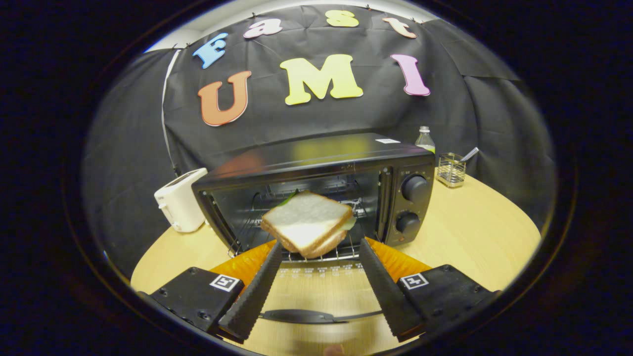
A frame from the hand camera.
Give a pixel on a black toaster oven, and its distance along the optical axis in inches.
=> (316,158), 7 inches
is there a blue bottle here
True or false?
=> False.
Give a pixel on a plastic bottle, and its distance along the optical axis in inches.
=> (425,140), 14 inches
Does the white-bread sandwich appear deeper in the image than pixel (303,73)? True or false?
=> False.
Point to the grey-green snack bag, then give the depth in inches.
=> I can't tell, because I don't see any grey-green snack bag.
